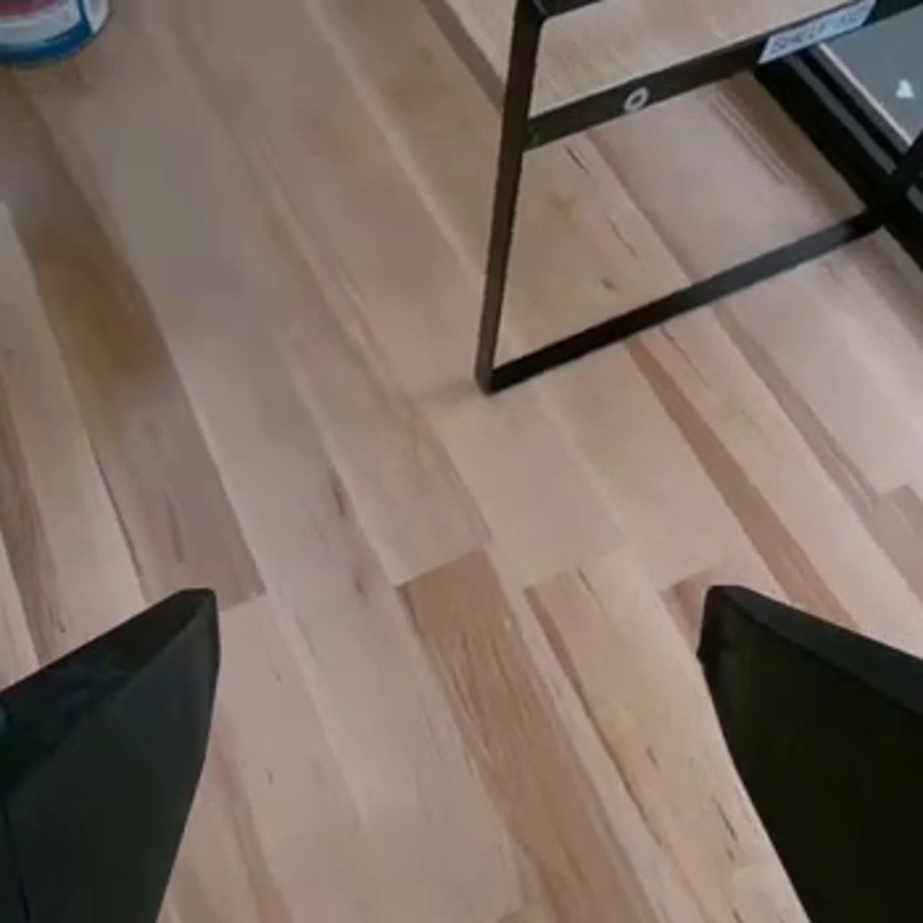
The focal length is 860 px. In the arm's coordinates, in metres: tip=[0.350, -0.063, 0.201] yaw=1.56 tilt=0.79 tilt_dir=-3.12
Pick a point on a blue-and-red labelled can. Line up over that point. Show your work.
Blue-and-red labelled can: pixel (14, 38)
Where the gripper would land: (445, 775)
Error right in the picture ≈ -0.207 m
Error up in the picture ≈ 0.347 m
Picture right, in the arm's axes = (cos(yaw), sin(yaw)) = (cos(1.56), sin(1.56)) = (0.011, 1.000)
Picture up, in the arm's axes = (-sin(yaw), cos(yaw)) = (-1.000, 0.011)
Move = error right × picture right + error up × picture up = -0.207 × (0.011, 1.000) + 0.347 × (-1.000, 0.011) = (-0.349, -0.203) m
Goal = tip + move = (0.350, -0.063) + (-0.349, -0.203) = (0.001, -0.266) m
Distance to move = √((-0.349)² + (-0.203)²) = 0.404 m
Already lined up (within 0.02 m)? 0.404 ≥ 0.02, so no
